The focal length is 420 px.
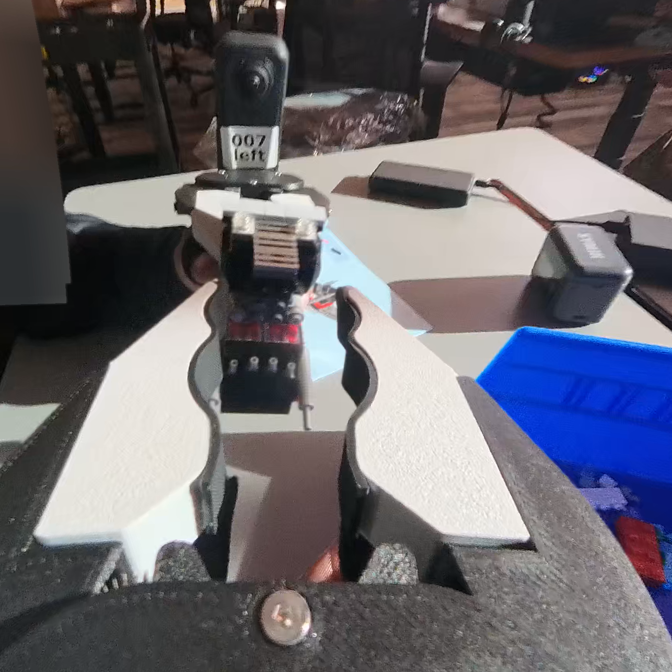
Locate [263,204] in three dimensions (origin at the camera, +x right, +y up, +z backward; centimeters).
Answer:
(-2.9, 5.1, -16.0)

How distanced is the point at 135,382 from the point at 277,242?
0.267ft

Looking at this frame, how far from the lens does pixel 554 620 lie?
5.9 centimetres

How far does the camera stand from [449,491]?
7.3 centimetres

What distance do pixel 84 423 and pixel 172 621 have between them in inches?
1.68

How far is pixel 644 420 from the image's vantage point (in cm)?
27.5

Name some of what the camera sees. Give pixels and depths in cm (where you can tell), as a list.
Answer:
- grey table (463, 233): 51.1 cm
- light blue sheet (372, 287)

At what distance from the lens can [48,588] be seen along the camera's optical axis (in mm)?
52

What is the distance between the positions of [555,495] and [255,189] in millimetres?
238

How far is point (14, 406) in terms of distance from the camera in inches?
12.46

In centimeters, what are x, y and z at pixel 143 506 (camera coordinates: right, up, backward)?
(-3.1, -2.7, -6.3)

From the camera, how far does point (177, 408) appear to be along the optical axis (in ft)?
0.268

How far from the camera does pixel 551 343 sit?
254 mm

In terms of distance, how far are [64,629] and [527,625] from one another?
2.24 inches

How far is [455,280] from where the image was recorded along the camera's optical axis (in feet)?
1.472
